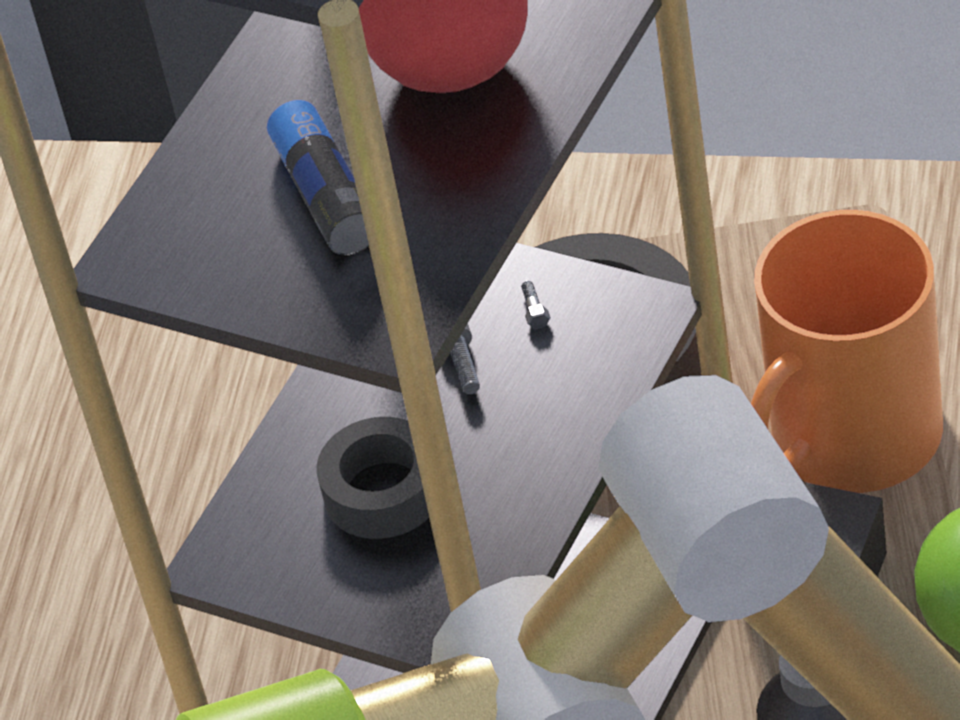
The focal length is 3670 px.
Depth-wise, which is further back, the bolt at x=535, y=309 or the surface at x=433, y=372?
The bolt at x=535, y=309
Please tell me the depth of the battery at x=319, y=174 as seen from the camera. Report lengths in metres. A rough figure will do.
~1.4 meters
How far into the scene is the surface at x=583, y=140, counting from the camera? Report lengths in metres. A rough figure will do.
~3.3 meters
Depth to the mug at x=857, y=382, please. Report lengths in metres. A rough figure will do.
~1.7 meters
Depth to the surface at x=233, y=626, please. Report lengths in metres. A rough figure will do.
~1.8 meters
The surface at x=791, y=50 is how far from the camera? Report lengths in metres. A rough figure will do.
~3.4 meters
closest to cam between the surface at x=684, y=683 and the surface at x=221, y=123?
The surface at x=221, y=123
